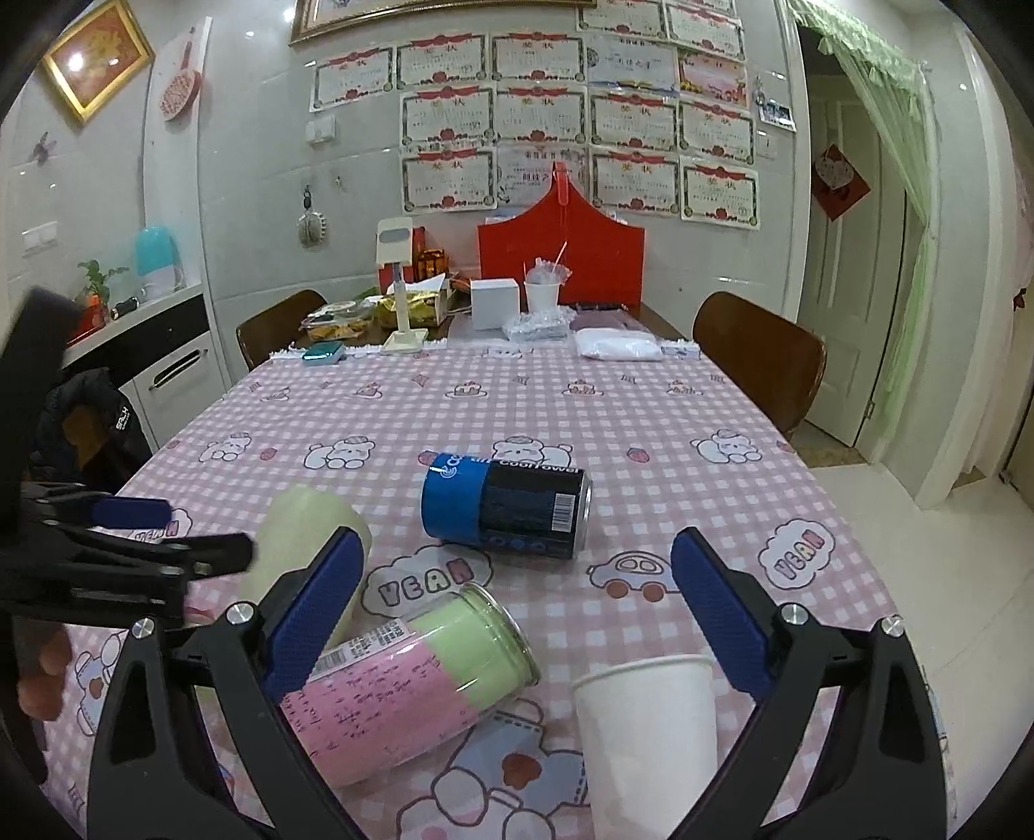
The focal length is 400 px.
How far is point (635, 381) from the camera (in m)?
0.555
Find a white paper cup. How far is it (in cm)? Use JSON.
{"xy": [647, 727], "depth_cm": 12.1}
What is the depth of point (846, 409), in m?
1.610
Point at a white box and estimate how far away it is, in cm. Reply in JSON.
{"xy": [493, 298], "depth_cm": 76.6}
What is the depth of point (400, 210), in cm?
104.2
